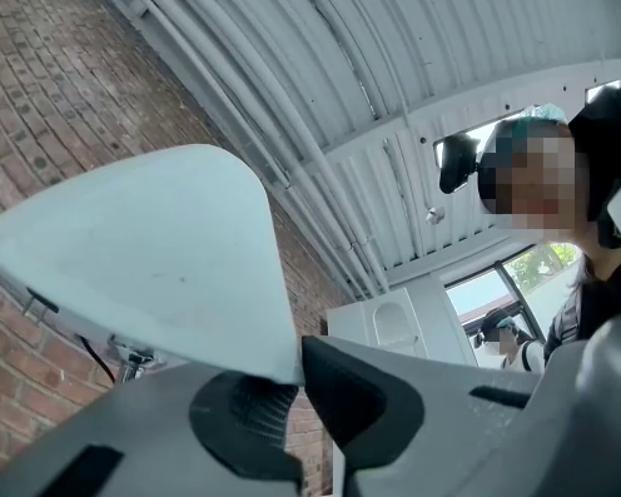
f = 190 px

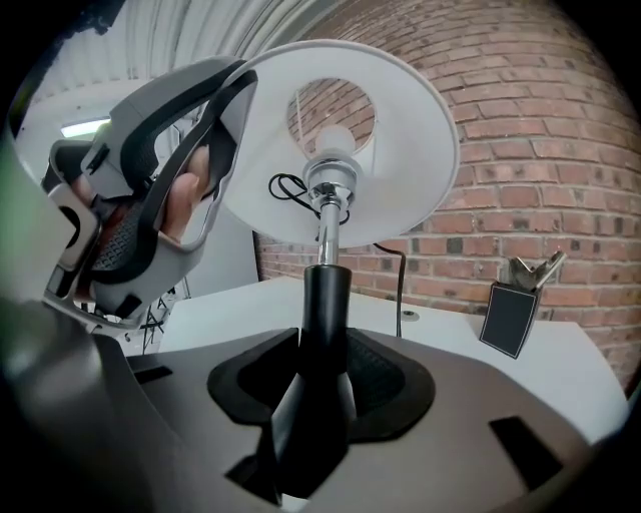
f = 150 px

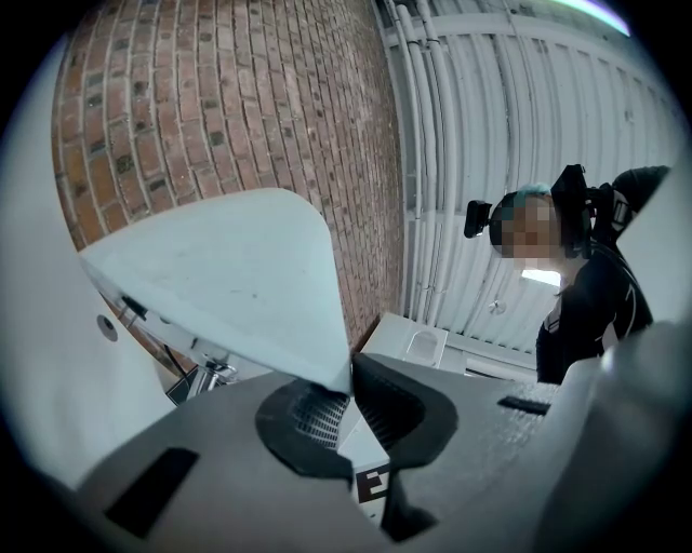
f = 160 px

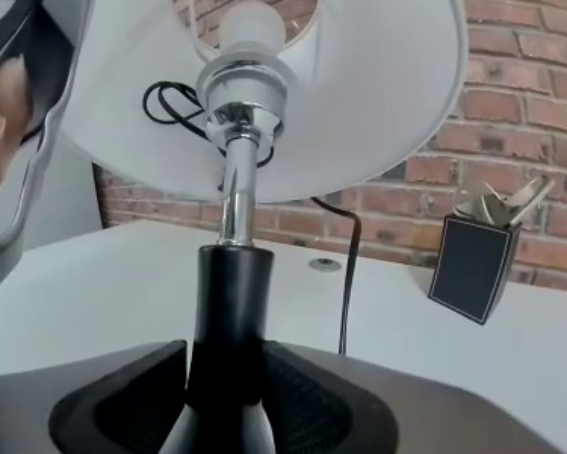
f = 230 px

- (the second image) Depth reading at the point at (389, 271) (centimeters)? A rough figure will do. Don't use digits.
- forty-six centimetres
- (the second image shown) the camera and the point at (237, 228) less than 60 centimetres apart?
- nope
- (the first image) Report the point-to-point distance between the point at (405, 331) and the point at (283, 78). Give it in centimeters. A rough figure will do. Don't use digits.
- one hundred eighty-three centimetres
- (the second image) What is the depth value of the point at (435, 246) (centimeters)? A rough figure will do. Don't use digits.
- thirty-five centimetres
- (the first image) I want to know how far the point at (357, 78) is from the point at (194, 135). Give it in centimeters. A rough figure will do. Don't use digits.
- one hundred twenty centimetres
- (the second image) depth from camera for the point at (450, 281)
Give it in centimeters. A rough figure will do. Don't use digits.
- thirty-three centimetres
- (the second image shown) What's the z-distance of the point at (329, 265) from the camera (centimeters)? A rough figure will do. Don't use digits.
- ten centimetres
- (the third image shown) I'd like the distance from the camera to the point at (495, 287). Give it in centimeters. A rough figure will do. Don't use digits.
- one hundred sixty centimetres
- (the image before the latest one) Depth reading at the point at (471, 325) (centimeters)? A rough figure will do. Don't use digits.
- two hundred six centimetres
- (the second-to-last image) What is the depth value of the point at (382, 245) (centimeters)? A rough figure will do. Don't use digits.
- one hundred twenty-one centimetres
